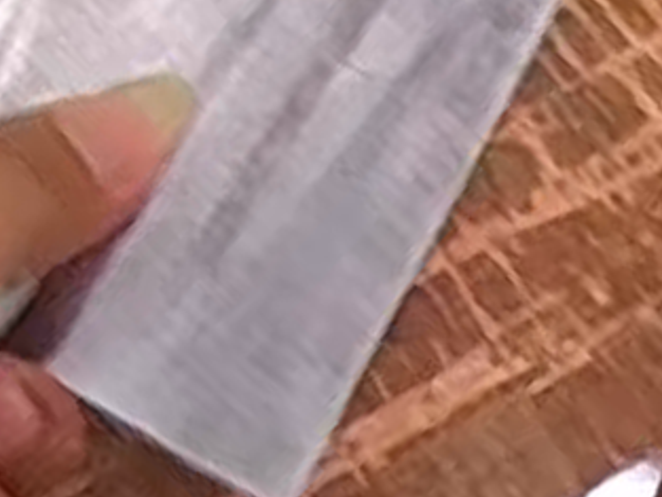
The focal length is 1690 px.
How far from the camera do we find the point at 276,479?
281 mm

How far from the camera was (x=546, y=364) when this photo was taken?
0.305 metres

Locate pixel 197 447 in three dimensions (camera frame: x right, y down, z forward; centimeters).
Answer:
(-2.2, 3.3, 27.9)

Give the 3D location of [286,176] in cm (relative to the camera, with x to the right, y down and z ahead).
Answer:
(-0.8, -1.3, 30.1)

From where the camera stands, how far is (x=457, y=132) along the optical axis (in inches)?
12.23

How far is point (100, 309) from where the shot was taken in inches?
11.12

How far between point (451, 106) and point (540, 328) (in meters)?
0.044

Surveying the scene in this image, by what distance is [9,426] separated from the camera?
26.0 cm

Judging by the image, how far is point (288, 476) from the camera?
0.282 m

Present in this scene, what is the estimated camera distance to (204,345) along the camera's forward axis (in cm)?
28.6

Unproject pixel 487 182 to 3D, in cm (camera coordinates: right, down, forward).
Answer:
(2.9, -1.2, 31.3)

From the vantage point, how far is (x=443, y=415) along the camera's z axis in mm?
302

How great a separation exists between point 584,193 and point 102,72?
0.091 meters

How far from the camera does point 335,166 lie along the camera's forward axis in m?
0.304
